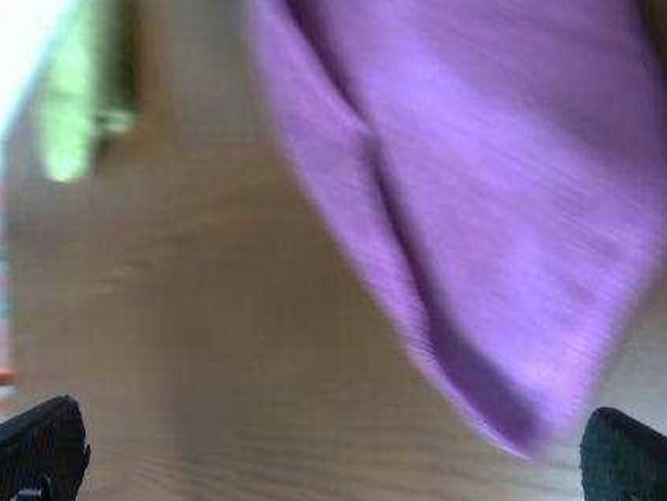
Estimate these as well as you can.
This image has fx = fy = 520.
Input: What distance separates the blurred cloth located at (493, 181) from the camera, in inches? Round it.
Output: 8
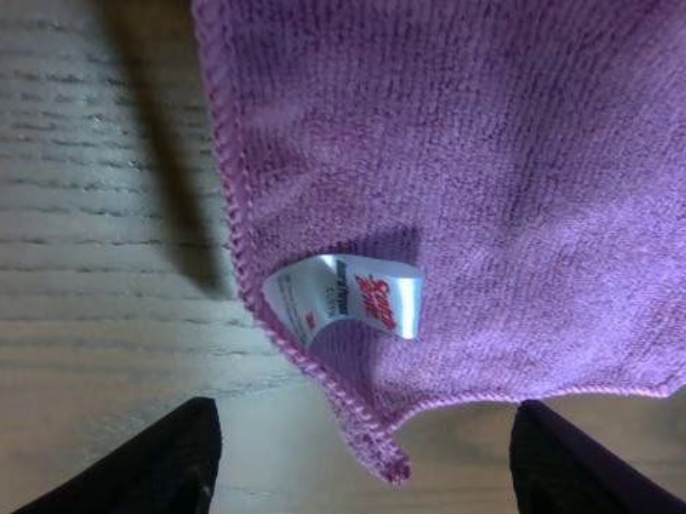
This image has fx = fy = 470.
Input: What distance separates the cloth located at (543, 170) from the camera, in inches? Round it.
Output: 4
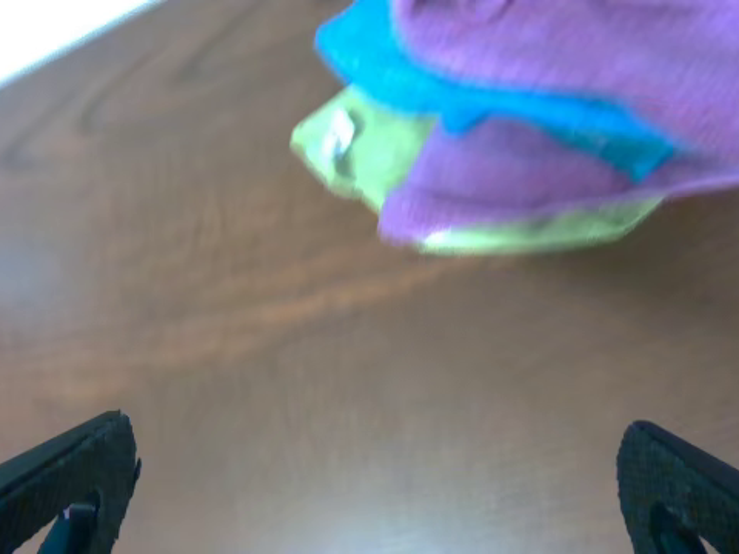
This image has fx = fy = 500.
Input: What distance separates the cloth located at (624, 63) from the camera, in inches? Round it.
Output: 10
